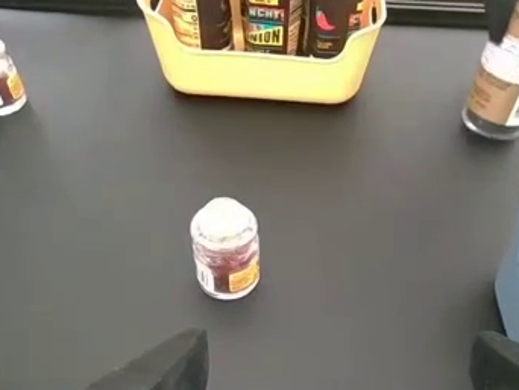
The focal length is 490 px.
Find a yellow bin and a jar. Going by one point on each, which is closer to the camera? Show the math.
Yellow bin: pixel (232, 73), depth ~ 42.1 cm
Jar: pixel (223, 223), depth ~ 27.9 cm
Depths: 27.9 < 42.1
Answer: jar
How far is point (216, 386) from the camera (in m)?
0.280
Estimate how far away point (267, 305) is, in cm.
31.6
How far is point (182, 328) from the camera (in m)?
0.302
